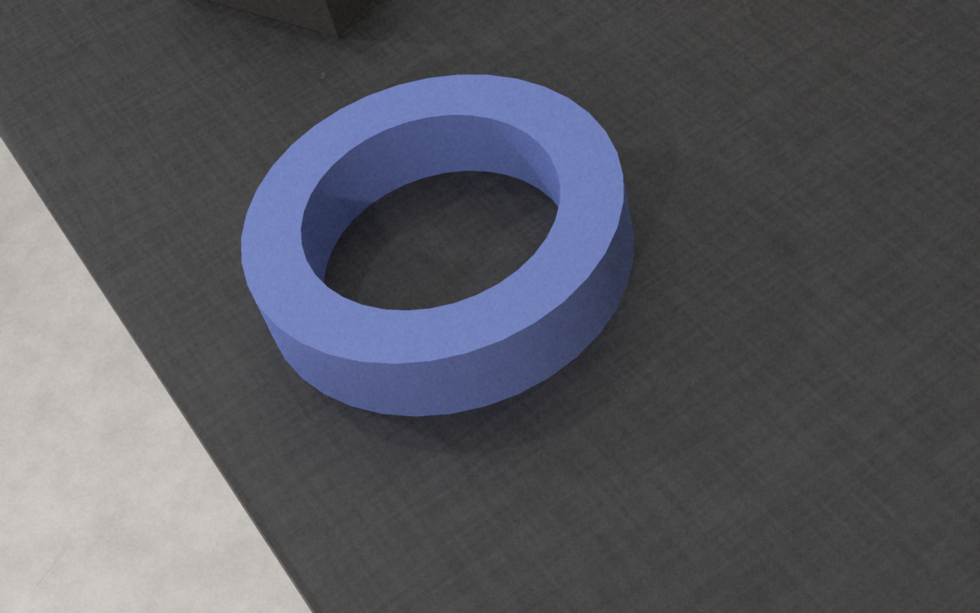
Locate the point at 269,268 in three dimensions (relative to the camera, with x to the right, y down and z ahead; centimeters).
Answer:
(-6.2, -1.1, 41.2)

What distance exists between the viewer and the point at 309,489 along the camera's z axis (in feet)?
1.28

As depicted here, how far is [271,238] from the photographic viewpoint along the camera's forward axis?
0.42m

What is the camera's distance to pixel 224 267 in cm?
45.0

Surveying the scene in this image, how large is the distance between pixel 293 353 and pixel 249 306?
40mm

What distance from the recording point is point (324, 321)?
1.295ft

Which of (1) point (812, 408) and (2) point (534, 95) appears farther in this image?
(2) point (534, 95)

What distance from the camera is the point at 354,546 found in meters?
0.38

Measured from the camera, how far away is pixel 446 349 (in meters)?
0.38

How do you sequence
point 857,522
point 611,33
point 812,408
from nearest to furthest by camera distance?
1. point 857,522
2. point 812,408
3. point 611,33

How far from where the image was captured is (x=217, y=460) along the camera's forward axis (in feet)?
1.32

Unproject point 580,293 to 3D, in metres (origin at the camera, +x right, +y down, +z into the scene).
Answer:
(0.024, -0.004, 0.387)

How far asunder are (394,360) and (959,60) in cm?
20.2

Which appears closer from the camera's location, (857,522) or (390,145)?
(857,522)

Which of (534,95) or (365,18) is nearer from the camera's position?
(534,95)

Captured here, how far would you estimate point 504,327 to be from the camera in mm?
381

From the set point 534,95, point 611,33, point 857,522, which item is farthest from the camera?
point 611,33

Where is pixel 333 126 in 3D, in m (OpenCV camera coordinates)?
(-0.048, -0.055, 0.445)

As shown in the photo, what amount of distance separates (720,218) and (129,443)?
3.973 feet

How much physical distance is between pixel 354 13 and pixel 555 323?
0.18 m

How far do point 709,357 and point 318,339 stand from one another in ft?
0.35

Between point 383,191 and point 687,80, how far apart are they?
103mm

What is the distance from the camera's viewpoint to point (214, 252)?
0.46m
